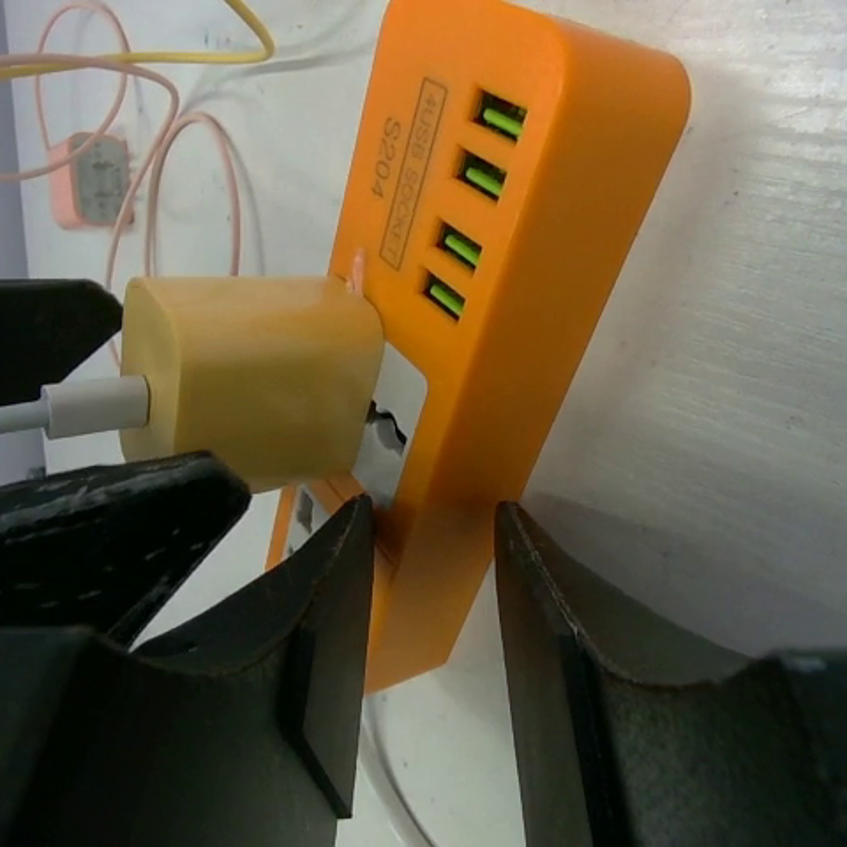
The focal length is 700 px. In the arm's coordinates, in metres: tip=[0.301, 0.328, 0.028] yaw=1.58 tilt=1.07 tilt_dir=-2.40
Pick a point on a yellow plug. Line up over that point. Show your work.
Yellow plug: pixel (258, 366)
Spot straight below the gripper: (436, 518)
Gap right in the picture ≈ -0.003 m
Gap up in the picture ≈ 0.034 m
Picture right, in the arm's axes = (cos(yaw), sin(yaw)) = (cos(1.58), sin(1.58)) = (-0.009, 1.000)
Picture up, in the arm's axes = (-sin(yaw), cos(yaw)) = (-1.000, -0.009)
Move = gap right × picture right + gap up × picture up = -0.003 × (-0.009, 1.000) + 0.034 × (-1.000, -0.009) = (-0.034, -0.003) m
Target = tip + move = (0.301, 0.328) + (-0.034, -0.003) = (0.267, 0.325) m
Distance to move = √((-0.034)² + (-0.003)²) = 0.034 m
Lined up before moving (within 0.02 m)? 0.034 ≥ 0.02, so no
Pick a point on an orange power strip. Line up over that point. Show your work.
Orange power strip: pixel (521, 131)
Spot straight below the gripper: (436, 518)
Gap right in the picture ≈ 0.036 m
Gap up in the picture ≈ 0.070 m
Picture right, in the arm's axes = (cos(yaw), sin(yaw)) = (cos(1.58), sin(1.58)) = (-0.009, 1.000)
Picture up, in the arm's axes = (-sin(yaw), cos(yaw)) = (-1.000, -0.009)
Move = gap right × picture right + gap up × picture up = 0.036 × (-0.009, 1.000) + 0.070 × (-1.000, -0.009) = (-0.070, 0.035) m
Target = tip + move = (0.301, 0.328) + (-0.070, 0.035) = (0.231, 0.363) m
Distance to move = √((-0.070)² + 0.035²) = 0.078 m
Lined up before moving (within 0.02 m)? 0.078 ≥ 0.02, so no
